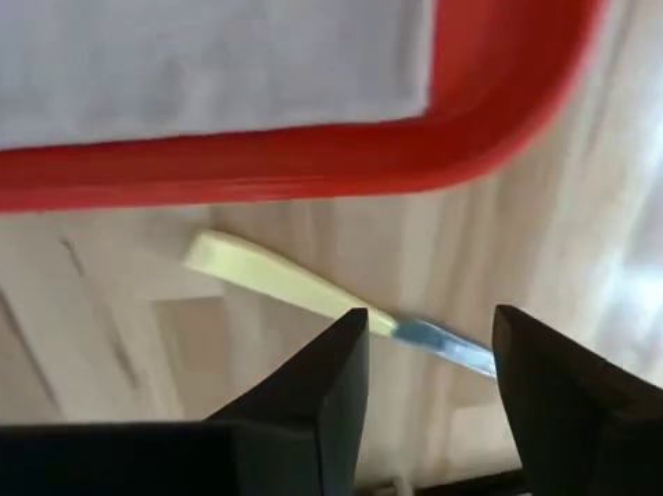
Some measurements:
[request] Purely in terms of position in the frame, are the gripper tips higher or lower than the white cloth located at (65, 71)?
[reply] lower
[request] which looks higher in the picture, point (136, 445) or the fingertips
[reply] the fingertips
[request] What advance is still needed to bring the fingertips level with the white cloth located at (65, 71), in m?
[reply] roughly 0.059 m
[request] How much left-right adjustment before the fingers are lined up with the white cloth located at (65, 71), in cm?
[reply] left 11.5 cm
